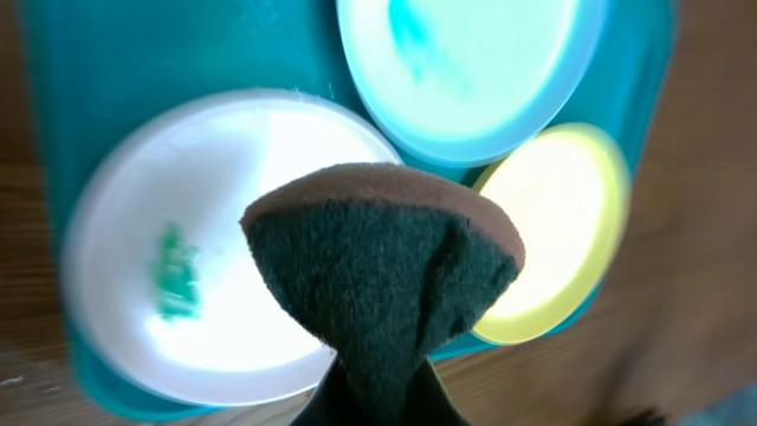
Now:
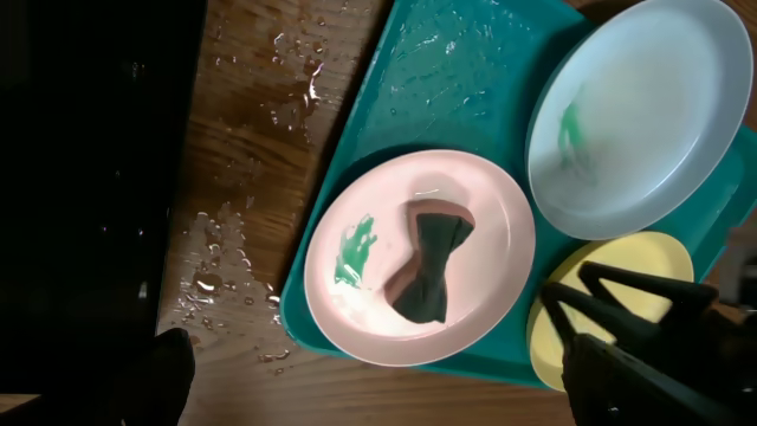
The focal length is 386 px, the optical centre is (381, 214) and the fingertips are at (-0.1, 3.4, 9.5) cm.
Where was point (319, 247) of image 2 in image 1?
[111, 287]
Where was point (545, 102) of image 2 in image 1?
out of view
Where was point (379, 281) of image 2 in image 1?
[227, 298]
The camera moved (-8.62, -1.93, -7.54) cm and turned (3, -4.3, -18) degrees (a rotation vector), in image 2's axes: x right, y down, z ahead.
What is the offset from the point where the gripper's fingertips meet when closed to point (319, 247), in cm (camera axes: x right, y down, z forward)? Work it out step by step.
In image 1: (111, 287)
Lens distortion: small
Without the rotation = (111, 287) rotated by (-3, 4.3, 18) degrees = (139, 224)
Disparity in x = 139 - 319 = -180 px
Pixels from centre = 139 - 381 = -242 px
Depth = (focal length * move right - pixels from centre * move ahead) / disparity = (386 * (-8.62) - (-242) * (-7.54)) / (-180) = (-3327.32 - 1824.68) / (-180) = -5152 / (-180) = 28.6 cm
Right of the camera = (x - centre x) * depth / focal length = (319 - 381) * 28.6 / 386 = -4.6 cm
Down from the camera = (y - centre y) * depth / focal length = (247 - 214) * 28.6 / 386 = 2.4 cm
From the fingertips = (right, down, depth) - fingertips = (-4.6, 2.4, 28.6) - (-0.1, 3.4, 9.5) = (-4.5, -1.0, 19.1) cm
Would the fingertips close on that exact spot? no
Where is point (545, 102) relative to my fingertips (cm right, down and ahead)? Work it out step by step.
In image 1: out of view, so can't triangulate
Depth ≈ 27.1 cm
Right of the camera ≈ 11.7 cm
Down from the camera ≈ -7.9 cm
From the fingertips = (right, down, depth) - fingertips = (11.7, -7.9, 27.1) - (-0.1, 3.4, 9.5) = (11.8, -11.3, 17.6) cm
Would the fingertips close on that exact spot? no
